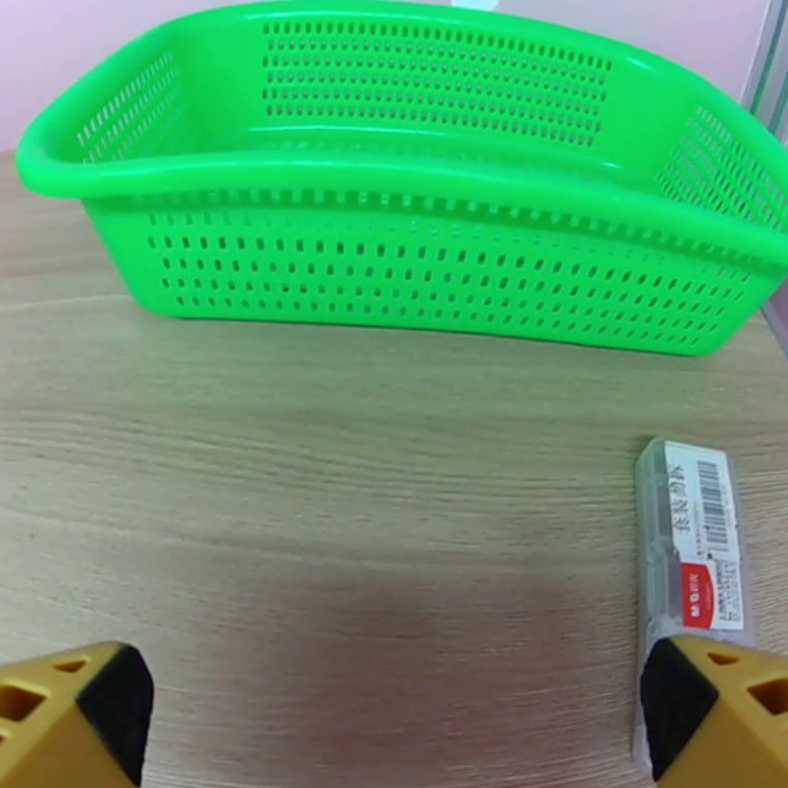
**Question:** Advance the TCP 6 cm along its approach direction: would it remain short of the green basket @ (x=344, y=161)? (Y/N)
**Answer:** Y

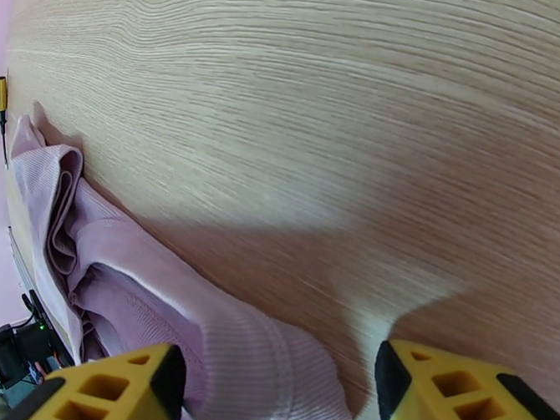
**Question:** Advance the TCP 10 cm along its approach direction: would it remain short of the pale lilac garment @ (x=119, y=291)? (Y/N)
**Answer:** N

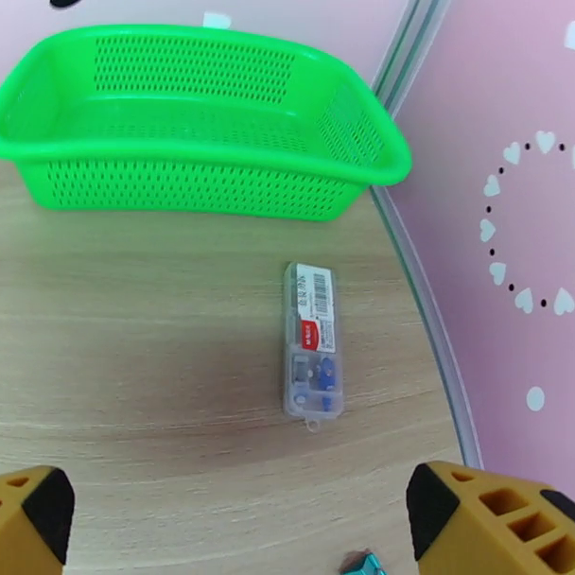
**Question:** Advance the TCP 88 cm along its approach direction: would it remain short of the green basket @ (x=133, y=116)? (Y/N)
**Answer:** N

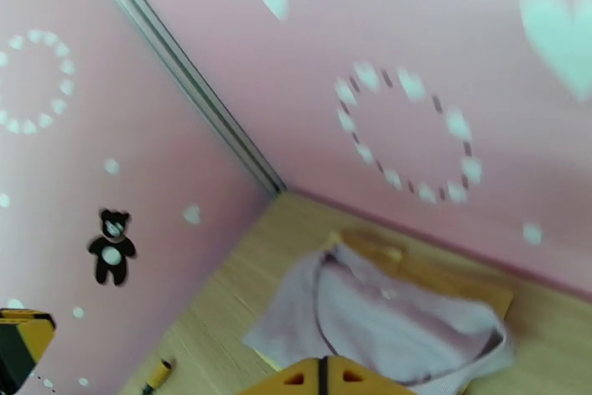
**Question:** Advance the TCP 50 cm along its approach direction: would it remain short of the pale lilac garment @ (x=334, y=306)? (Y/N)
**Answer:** N

